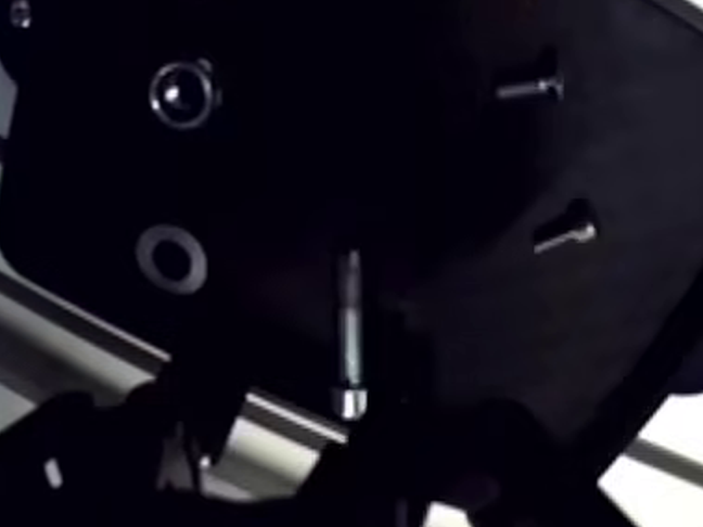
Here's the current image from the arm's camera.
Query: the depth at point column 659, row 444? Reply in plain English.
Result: I'd say 21.2 cm.
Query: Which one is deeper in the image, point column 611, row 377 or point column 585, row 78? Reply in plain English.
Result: Point column 611, row 377 is further away.
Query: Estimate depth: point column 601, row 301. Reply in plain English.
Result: Its depth is about 18.9 cm.
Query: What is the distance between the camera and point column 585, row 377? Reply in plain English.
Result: The camera is 20.2 cm from point column 585, row 377.
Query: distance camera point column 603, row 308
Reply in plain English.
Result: Depth: 19.0 cm.
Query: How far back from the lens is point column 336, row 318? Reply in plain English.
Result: About 19.7 cm from the camera.
